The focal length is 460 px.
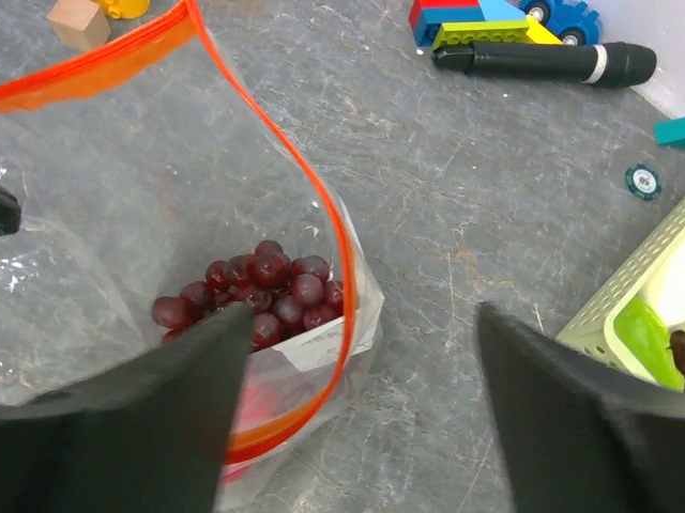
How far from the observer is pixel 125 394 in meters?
0.078

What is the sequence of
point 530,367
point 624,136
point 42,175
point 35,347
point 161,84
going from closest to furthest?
point 530,367 → point 35,347 → point 42,175 → point 161,84 → point 624,136

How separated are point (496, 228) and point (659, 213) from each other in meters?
0.184

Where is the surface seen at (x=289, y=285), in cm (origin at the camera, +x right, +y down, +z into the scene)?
(-3.3, 1.9, 30.0)

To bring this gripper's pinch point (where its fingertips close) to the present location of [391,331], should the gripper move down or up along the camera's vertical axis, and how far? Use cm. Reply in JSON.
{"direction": "down", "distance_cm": 4.4}

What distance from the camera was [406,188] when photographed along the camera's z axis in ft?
1.358

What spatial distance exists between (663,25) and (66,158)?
1.911 feet

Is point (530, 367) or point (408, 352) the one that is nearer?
point (530, 367)

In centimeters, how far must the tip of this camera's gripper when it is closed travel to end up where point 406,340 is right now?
23.2

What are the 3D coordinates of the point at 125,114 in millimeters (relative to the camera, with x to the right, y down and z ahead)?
(-182, -120, 399)

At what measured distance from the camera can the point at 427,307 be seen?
382 millimetres

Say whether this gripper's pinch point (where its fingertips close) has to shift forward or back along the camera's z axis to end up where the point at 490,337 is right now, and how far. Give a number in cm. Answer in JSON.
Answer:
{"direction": "back", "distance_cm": 1.9}

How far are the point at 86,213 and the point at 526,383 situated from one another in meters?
0.364

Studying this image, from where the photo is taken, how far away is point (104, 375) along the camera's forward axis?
0.298 ft

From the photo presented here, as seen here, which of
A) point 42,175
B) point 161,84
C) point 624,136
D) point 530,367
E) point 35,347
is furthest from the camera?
point 624,136

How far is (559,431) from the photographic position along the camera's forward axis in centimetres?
8.3

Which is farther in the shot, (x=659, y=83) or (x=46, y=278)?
(x=659, y=83)

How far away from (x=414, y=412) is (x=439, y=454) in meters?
0.036

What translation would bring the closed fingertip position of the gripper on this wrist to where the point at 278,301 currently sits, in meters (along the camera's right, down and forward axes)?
(-0.046, 0.011, 0.145)

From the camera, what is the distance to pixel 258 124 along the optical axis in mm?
413

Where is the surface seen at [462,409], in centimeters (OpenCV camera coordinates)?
(9.6, 12.1, 36.0)

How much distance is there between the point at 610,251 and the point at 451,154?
0.583ft

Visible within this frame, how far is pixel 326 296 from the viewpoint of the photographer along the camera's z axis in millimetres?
289

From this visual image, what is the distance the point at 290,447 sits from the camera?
33.5 cm

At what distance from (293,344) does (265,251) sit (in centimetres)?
13.0

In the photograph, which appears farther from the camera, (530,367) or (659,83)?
(659,83)

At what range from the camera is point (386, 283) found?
0.384 m
